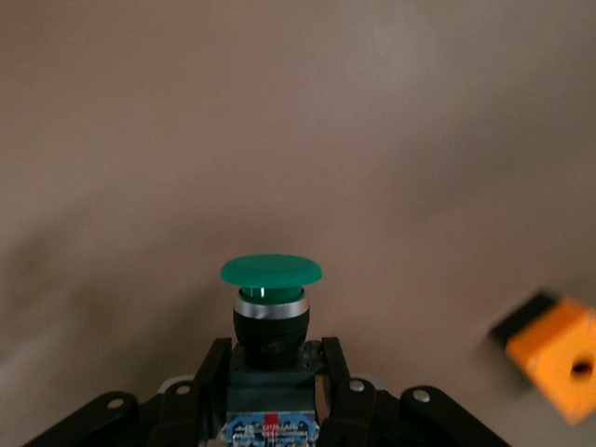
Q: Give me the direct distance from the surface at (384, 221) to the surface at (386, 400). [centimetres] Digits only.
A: 25.2
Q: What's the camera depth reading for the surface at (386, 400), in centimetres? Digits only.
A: 11.5
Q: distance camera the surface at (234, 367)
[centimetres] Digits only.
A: 13.1
